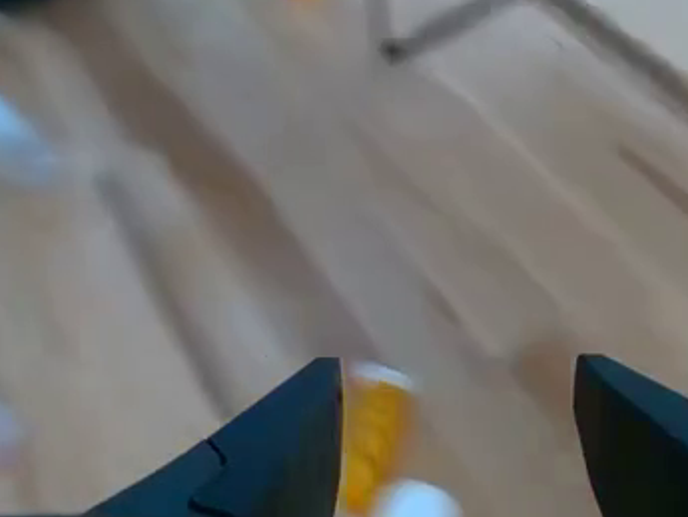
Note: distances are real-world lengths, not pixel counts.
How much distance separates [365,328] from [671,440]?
0.890ft

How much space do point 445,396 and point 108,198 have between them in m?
0.25

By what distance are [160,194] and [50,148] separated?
97mm

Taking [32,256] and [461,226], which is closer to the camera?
[461,226]

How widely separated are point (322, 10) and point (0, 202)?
0.830 feet

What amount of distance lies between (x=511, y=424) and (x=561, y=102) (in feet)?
0.68

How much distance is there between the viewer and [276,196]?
398 millimetres

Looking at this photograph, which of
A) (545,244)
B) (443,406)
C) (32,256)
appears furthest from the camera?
(32,256)

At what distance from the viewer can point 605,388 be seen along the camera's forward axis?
88 mm

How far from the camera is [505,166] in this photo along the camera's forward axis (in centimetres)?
37.7

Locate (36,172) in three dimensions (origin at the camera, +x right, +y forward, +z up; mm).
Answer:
(-199, 443, 56)

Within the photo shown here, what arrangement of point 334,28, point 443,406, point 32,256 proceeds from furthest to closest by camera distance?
point 334,28
point 32,256
point 443,406

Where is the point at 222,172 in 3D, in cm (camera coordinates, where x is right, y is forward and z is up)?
(-7.5, 41.6, 5.3)

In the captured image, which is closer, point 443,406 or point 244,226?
point 443,406

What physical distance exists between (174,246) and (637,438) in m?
0.34

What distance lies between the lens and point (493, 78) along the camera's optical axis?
41.4 centimetres

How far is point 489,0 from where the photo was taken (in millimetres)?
451

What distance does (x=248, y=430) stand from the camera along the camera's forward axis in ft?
0.26

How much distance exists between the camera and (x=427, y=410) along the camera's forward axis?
312 millimetres

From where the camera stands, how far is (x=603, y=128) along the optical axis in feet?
1.24

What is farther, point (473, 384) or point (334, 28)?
point (334, 28)

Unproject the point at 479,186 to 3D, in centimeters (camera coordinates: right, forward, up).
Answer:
(8.0, 37.3, 4.2)

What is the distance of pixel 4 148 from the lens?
1.354 ft
